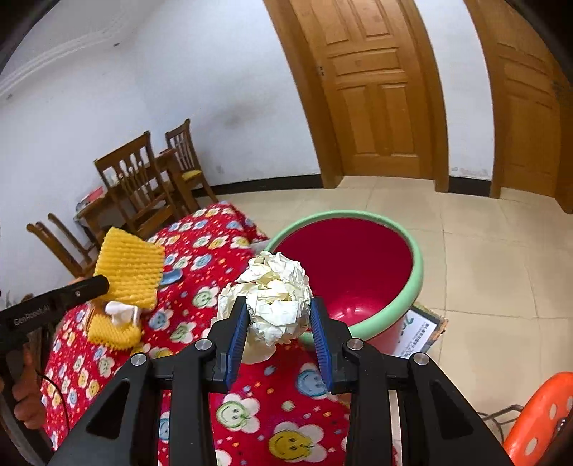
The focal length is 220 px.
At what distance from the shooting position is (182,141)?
66.70 inches

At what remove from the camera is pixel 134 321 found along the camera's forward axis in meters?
0.234

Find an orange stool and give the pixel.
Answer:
(537,412)

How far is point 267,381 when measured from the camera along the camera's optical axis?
156mm

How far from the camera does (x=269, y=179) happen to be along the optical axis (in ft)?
6.421

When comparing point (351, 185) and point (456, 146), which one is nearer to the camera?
point (456, 146)

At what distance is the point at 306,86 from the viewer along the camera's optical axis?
1.235m

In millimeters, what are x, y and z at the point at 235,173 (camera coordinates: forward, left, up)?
(2118, 459, 724)

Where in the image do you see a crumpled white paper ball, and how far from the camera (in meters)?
[274, 294], 0.109 meters

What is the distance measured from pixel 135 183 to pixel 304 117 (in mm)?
1234

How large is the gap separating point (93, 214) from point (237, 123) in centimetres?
137.6

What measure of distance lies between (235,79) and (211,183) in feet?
4.130

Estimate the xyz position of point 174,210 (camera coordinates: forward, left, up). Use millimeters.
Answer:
(1388, 732, 239)

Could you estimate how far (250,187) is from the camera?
214.2 centimetres

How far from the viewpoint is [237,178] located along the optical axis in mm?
2153

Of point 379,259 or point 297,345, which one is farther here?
point 379,259

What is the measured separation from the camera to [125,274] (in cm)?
18.4

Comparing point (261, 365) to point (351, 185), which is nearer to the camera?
point (261, 365)

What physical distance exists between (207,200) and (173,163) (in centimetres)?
97.9
